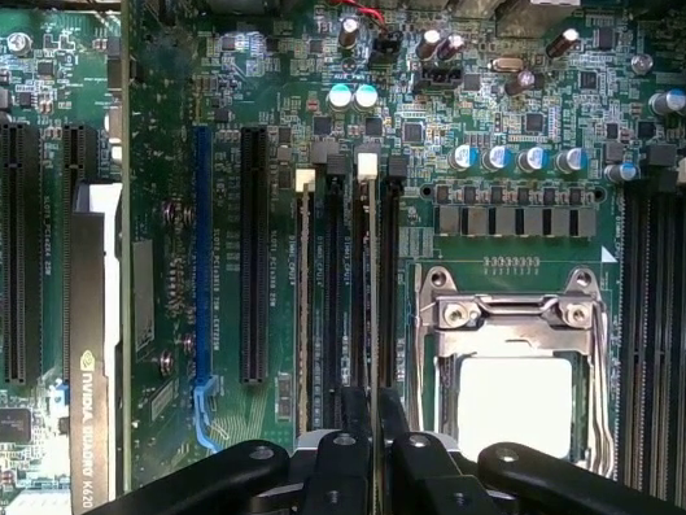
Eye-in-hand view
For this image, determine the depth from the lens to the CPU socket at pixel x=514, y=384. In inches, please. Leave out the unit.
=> 7.4
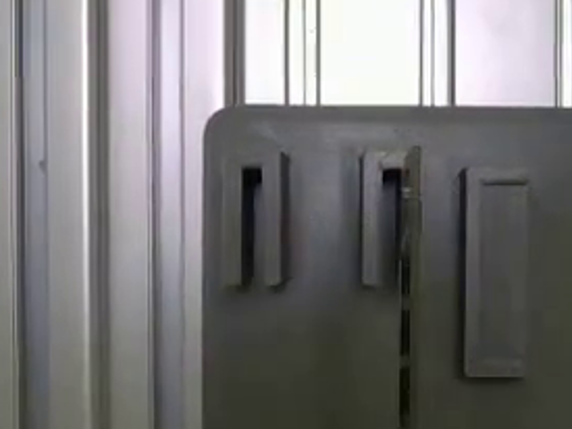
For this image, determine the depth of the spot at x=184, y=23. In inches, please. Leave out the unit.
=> 9.6
